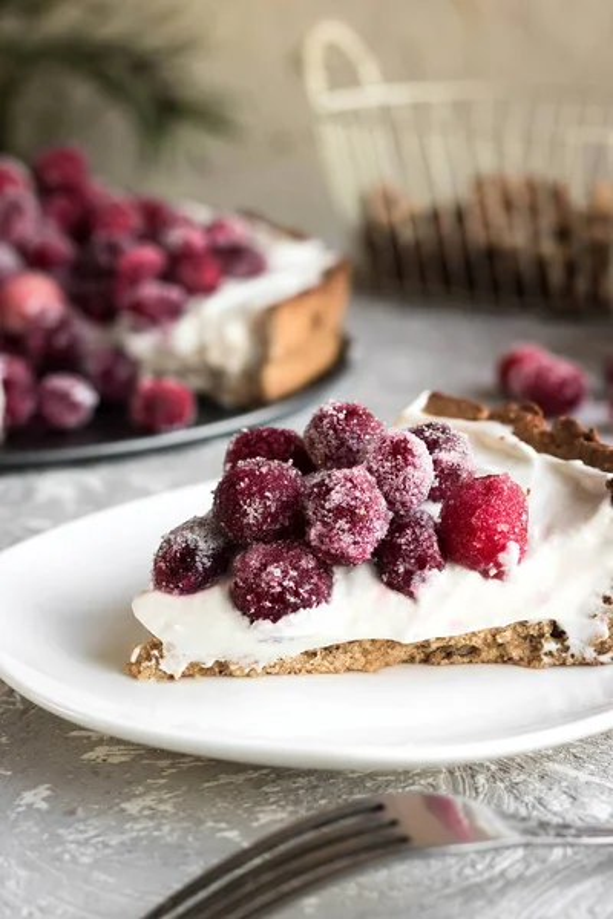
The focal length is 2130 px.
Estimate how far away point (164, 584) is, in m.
0.377
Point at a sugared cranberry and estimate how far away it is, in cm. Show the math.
Pixel: (485, 526)
Opposite edges: (483, 576), (489, 475)
Size in pixels = sqrt((489 - 483)**2 + (576 - 475)**2) = 101 px
Physical size ~ 1.8 cm
Depth = focal length * physical size / size in pixels = 2130 * 1.8 / 101 = 38.0 cm
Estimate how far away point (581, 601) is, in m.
0.386
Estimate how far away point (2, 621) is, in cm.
38.4
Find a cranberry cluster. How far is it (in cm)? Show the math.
Pixel: (344, 512)
Opposite edges: (163, 542), (521, 490)
Size in pixels = sqrt((521 - 163)**2 + (542 - 490)**2) = 362 px
Physical size ~ 6.5 cm
Depth = focal length * physical size / size in pixels = 2130 * 6.5 / 362 = 38.2 cm
